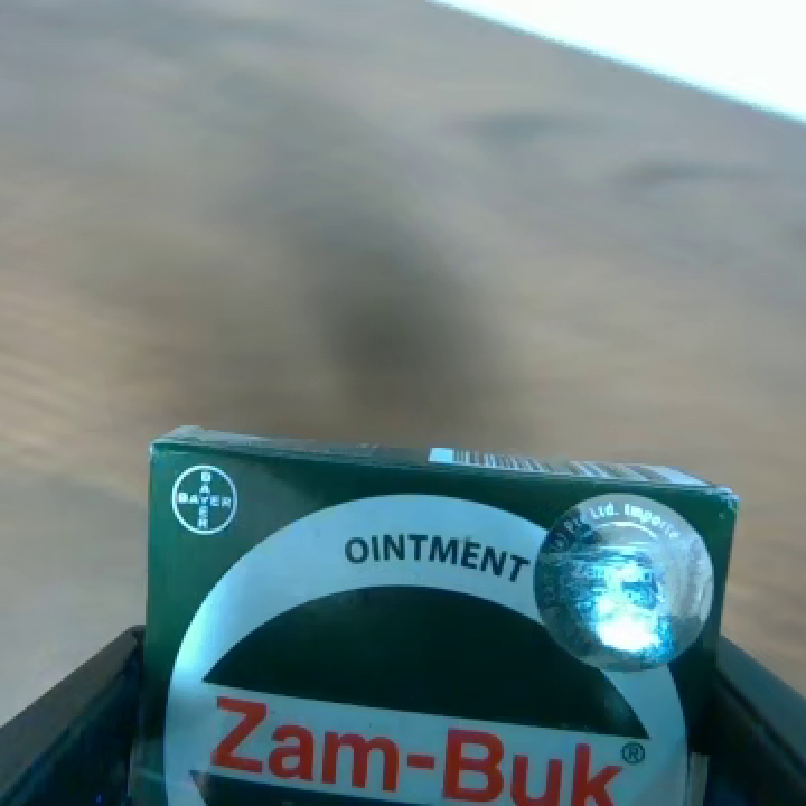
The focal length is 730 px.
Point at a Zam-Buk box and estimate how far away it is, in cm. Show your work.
Location: (437, 612)
Edge pixels: (149, 614), (712, 650)
Size in pixels = sqrt((712 - 149)^2 + (650 - 614)^2) = 564 px
Physical size: about 6.1 cm
Distance from the camera = focal length * physical size / size in pixels = 730 * 6.1 / 564 = 7.9 cm
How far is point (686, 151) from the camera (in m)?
0.45
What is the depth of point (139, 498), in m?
0.30
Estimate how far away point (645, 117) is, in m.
0.45
